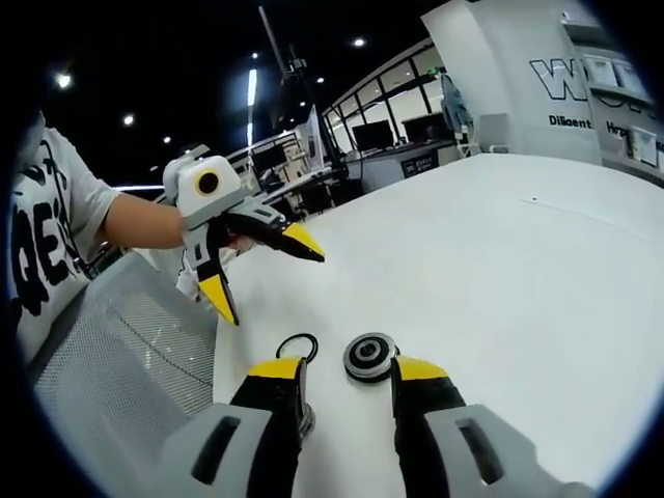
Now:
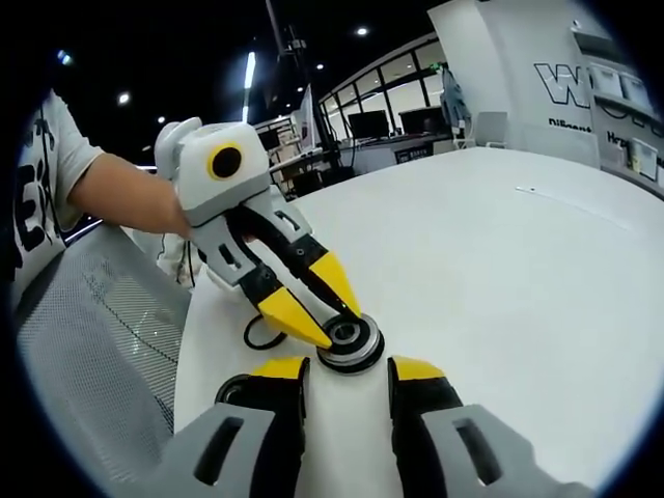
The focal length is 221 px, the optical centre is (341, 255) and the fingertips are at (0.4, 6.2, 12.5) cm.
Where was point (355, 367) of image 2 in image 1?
[375, 378]
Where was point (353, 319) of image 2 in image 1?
[374, 338]
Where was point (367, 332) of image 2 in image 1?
[386, 349]
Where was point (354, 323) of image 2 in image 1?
[375, 341]
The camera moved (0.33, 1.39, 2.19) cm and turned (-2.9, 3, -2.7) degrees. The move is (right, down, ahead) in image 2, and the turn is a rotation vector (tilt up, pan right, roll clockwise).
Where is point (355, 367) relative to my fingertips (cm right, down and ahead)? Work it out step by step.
Match in image 1: (375, 378)
Lens distortion: too large to triangulate
Estimated depth ~ 12.1 cm
Right of the camera ~ 0.8 cm
Down from the camera ~ 6.7 cm
From the fingertips = (right, down, depth) - fingertips = (0.8, 6.7, 12.1) - (0.4, 6.2, 12.5) = (0.4, 0.5, -0.4) cm
Between the fingers? yes
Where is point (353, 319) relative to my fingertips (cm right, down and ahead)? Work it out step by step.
Match in image 1: (374, 338)
Lens distortion: small
With the camera's turn undone = (374, 338) rotated by (2.9, -3, 2.7) degrees = (358, 326)
Parallax in y = 326 - 319 = 7 px, too small to triangulate
Estimated depth ~ 14.0 cm
Right of the camera ~ 0.7 cm
Down from the camera ~ 4.2 cm
From the fingertips = (right, down, depth) - fingertips = (0.7, 4.2, 14.0) - (0.4, 6.2, 12.5) = (0.3, -2.0, 1.5) cm
Between the fingers? no
